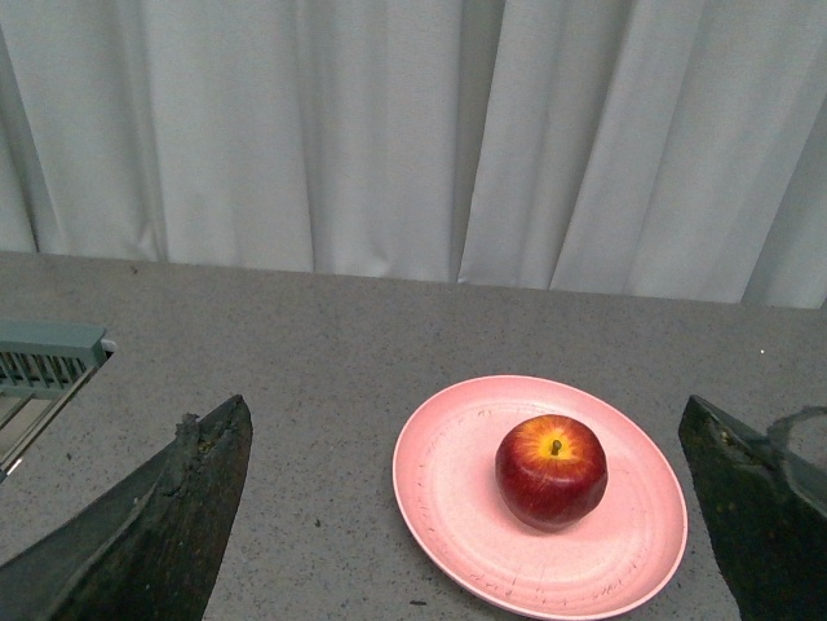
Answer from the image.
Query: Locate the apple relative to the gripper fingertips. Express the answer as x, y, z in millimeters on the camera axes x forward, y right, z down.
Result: (257, 85, 84)
